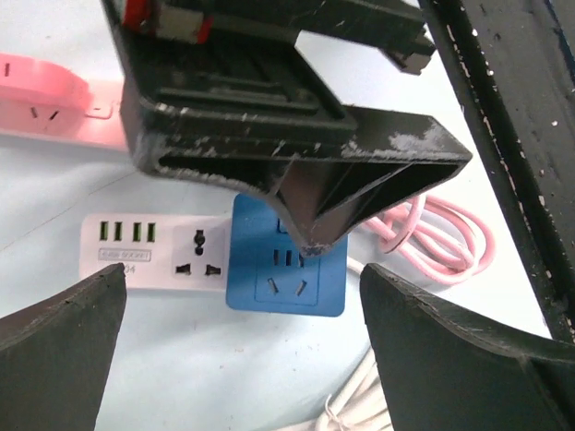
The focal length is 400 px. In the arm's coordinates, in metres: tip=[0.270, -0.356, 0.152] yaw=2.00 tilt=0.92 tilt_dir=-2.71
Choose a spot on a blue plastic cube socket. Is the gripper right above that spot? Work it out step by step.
Blue plastic cube socket: pixel (280, 281)
Where the gripper would land: (244, 265)
Error right in the image ≈ 0.018 m
Error up in the image ≈ -0.009 m
Image right, in the arm's axes = (cos(yaw), sin(yaw)) = (cos(2.00), sin(2.00)) = (-0.416, 0.909)
Image up, in the arm's axes = (-sin(yaw), cos(yaw)) = (-0.909, -0.416)
Move = error right × image right + error up × image up = 0.018 × (-0.416, 0.909) + (-0.009) × (-0.909, -0.416) = (0.001, 0.020) m
Goal = tip + move = (0.270, -0.356) + (0.001, 0.020) = (0.271, -0.336) m
Length of the move = √(0.001² + 0.020²) = 0.02002 m
Lined up (within 0.02 m)? 0.02002 ≥ 0.02, so no
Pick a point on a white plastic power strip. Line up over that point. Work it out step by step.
White plastic power strip: pixel (171, 248)
Where the gripper would land: (244, 265)
Error right in the image ≈ -0.049 m
Error up in the image ≈ 0.007 m
Image right, in the arm's axes = (cos(yaw), sin(yaw)) = (cos(2.00), sin(2.00)) = (-0.416, 0.909)
Image up, in the arm's axes = (-sin(yaw), cos(yaw)) = (-0.909, -0.416)
Move = error right × image right + error up × image up = -0.049 × (-0.416, 0.909) + 0.007 × (-0.909, -0.416) = (0.014, -0.047) m
Goal = tip + move = (0.270, -0.356) + (0.014, -0.047) = (0.284, -0.403) m
Length of the move = √(0.014² + (-0.047)²) = 0.049 m
Lined up already (within 0.02 m)? 0.049 ≥ 0.02, so no
